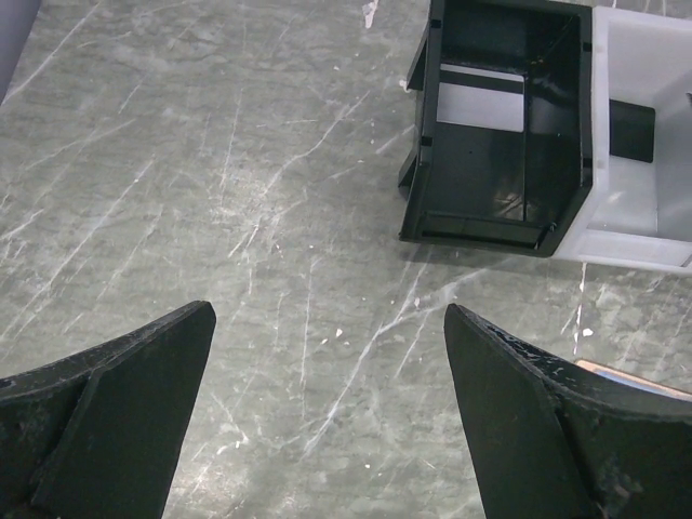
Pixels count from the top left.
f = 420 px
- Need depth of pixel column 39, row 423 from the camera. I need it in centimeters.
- approximately 7 centimeters
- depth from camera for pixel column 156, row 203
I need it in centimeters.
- approximately 34 centimeters
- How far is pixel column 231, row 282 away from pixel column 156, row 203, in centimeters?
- approximately 9 centimeters
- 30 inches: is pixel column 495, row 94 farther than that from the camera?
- no
